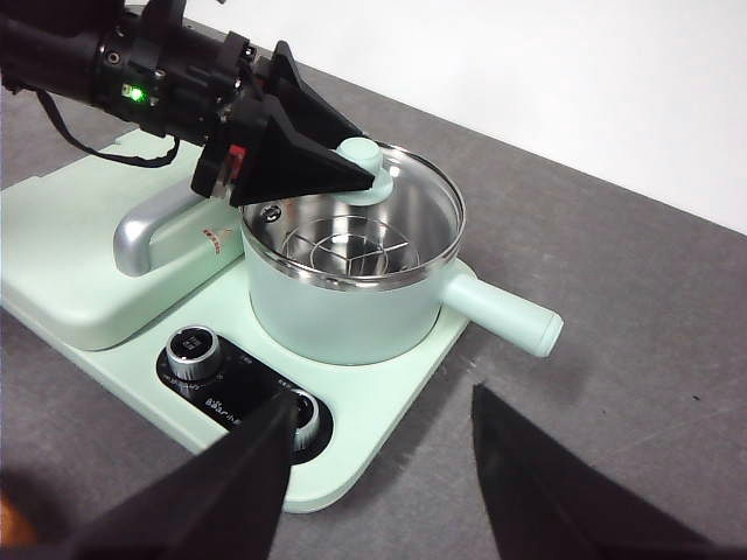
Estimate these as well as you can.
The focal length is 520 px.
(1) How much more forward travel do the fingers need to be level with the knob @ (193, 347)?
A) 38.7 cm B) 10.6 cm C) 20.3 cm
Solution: C)
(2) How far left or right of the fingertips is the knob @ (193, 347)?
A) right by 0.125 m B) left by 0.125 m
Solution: B)
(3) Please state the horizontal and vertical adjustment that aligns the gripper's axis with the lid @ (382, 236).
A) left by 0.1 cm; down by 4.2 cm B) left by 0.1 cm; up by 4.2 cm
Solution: A)
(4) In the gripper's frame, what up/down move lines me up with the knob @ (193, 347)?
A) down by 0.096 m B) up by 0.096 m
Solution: A)
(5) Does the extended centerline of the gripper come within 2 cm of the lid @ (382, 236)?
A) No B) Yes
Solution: A)
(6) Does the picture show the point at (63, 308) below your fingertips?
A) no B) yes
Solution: A)
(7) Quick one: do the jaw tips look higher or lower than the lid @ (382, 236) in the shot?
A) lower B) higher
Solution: A)
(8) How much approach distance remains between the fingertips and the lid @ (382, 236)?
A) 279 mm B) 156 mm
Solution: A)
